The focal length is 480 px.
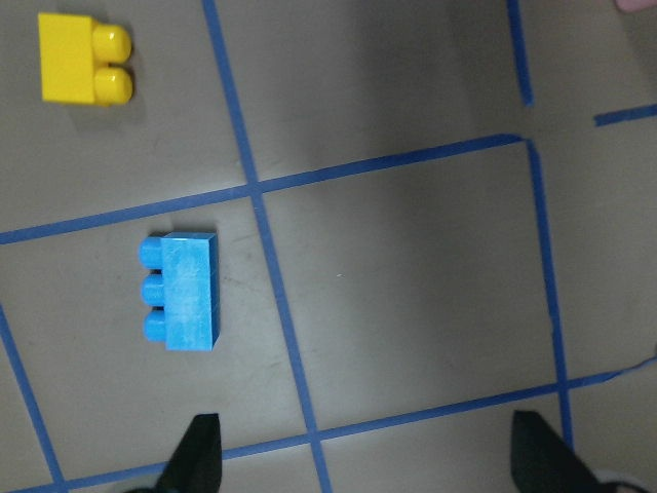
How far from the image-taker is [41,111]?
382 mm

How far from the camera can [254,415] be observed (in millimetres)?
441

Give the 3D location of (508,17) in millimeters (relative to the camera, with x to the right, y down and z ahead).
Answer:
(145, -188, 387)

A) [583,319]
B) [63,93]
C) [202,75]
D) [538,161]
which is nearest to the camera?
[63,93]

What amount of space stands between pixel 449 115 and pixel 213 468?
342 mm

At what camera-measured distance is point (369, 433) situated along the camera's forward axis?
1.478 feet

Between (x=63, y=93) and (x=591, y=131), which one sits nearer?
(x=63, y=93)

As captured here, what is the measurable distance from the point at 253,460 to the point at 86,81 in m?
0.355

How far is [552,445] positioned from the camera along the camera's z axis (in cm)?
12.2

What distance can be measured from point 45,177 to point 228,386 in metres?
0.237

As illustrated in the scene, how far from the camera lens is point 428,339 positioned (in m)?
0.436

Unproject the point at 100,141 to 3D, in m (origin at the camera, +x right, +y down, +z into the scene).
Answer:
(-0.189, -0.088, 0.389)

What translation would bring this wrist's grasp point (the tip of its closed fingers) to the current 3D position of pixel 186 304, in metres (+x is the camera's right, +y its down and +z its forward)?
(-0.130, -0.012, 0.227)

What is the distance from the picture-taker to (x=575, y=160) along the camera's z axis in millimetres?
412

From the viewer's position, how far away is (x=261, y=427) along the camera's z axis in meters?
0.444

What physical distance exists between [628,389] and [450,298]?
20.3cm

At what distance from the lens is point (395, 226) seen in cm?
41.5

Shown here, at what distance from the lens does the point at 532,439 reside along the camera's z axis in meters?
0.130

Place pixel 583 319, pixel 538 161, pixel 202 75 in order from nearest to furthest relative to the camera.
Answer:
pixel 202 75
pixel 538 161
pixel 583 319

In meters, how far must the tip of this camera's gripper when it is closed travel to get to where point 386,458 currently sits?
0.332

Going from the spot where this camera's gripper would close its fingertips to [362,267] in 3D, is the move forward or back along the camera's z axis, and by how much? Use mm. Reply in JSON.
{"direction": "forward", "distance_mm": 260}

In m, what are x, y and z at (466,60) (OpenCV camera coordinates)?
(0.111, -0.155, 0.392)

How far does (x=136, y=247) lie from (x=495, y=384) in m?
0.349

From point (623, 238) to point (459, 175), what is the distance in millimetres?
164

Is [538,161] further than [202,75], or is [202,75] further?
[538,161]

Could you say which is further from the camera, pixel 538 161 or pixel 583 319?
pixel 583 319

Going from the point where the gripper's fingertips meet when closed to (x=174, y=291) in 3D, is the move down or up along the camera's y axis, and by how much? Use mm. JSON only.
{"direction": "up", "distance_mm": 23}
